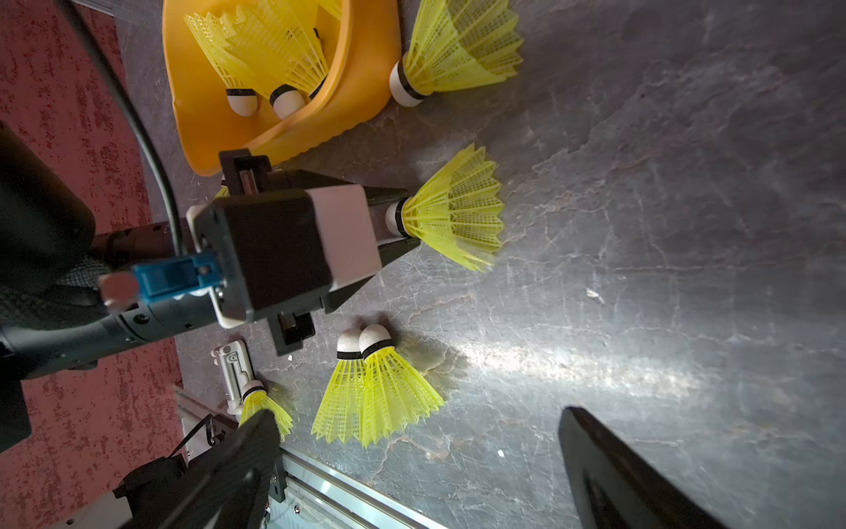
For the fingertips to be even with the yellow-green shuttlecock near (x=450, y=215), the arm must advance 0.11 meters.
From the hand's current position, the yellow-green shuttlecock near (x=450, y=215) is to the right.
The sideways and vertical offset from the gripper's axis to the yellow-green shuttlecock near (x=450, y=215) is 0.02 meters to the right and 0.03 meters up.
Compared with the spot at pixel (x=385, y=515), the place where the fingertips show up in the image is higher.
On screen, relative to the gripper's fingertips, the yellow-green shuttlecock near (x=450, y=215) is higher.
